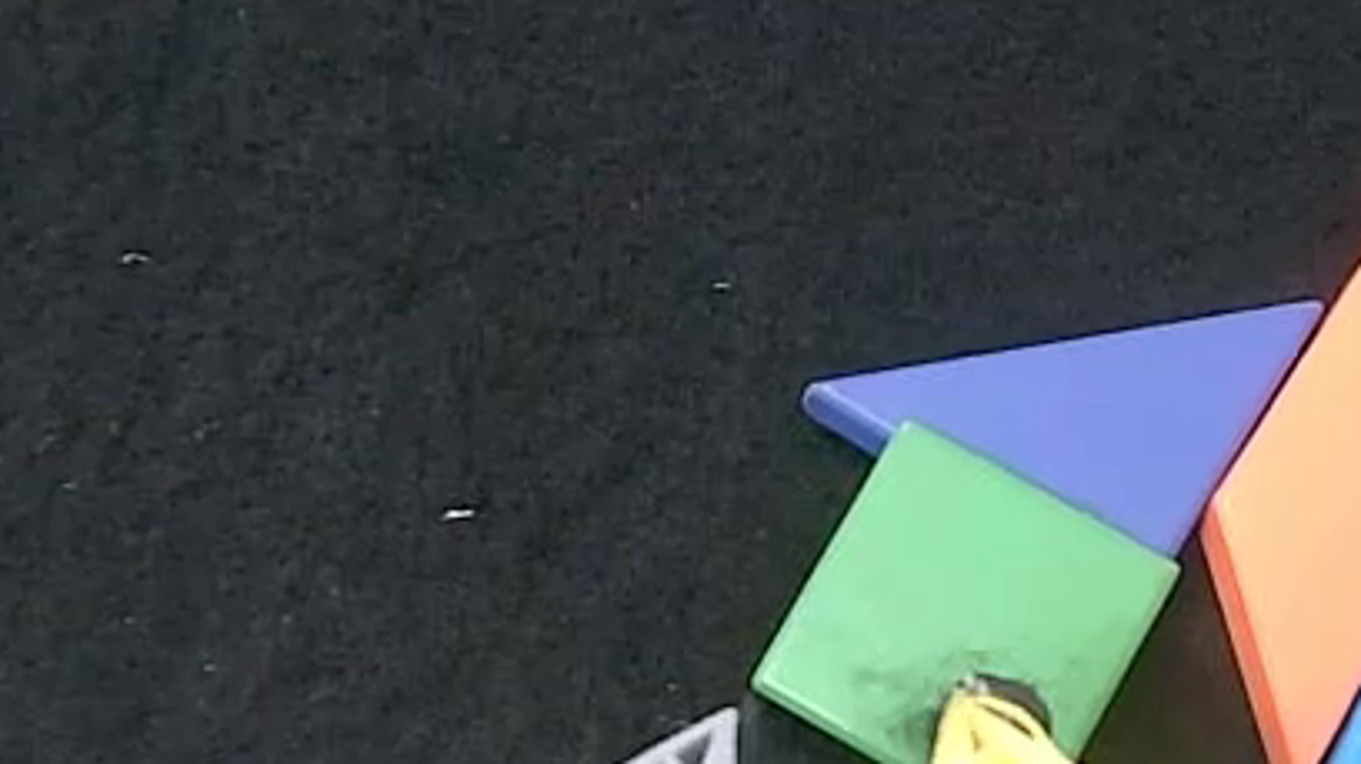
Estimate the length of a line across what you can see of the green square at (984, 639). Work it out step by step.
Real size ≈ 3.3 cm
Opposite edges: (827, 551), (1103, 706)
Apparent size = sqrt((1103 - 827)^2 + (706 - 551)^2) = 317 px
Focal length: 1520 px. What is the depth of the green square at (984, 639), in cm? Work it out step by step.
Depth = focal length * real size / apparent size = 1520 * 3.3 / 317 = 15.8 cm
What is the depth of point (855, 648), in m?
0.16
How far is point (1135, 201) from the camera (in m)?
0.20
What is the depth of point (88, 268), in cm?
18.6
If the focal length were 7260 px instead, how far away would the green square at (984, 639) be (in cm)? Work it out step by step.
Depth = focal length * real size / apparent size = 7260 * 3.3 / 317 = 75.6 cm
